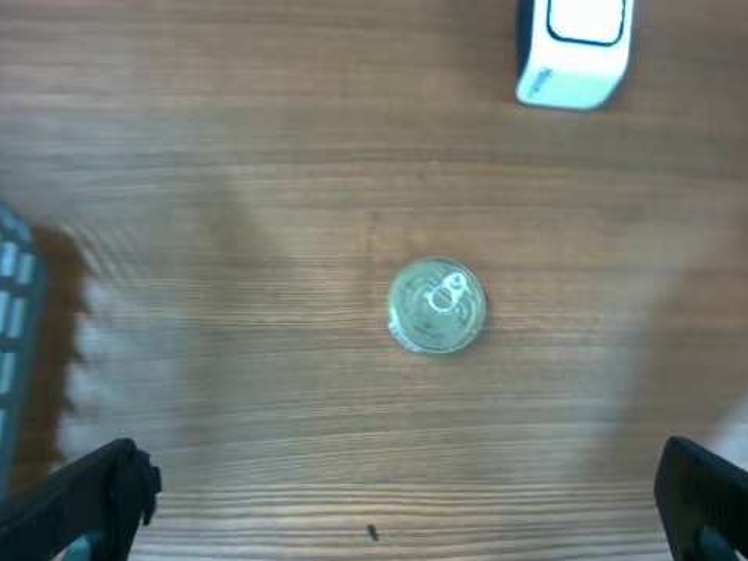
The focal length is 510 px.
Width across the can, please. Answer: About 77 millimetres across.
distance camera the can Answer: Somewhere near 401 millimetres.
